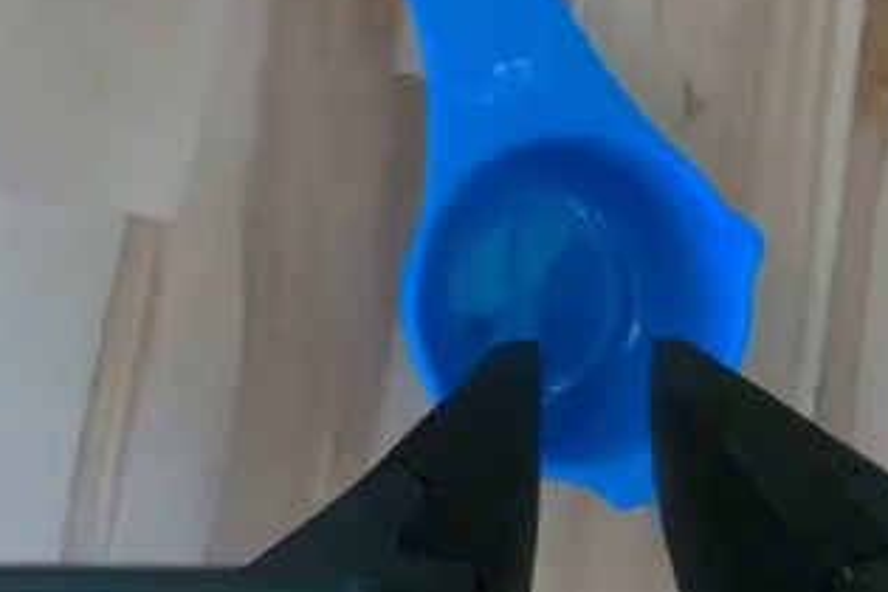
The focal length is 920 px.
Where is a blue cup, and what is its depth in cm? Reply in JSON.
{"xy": [587, 255], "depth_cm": 22.6}
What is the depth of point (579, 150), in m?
0.203
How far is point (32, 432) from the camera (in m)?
0.209
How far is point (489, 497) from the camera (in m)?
0.068
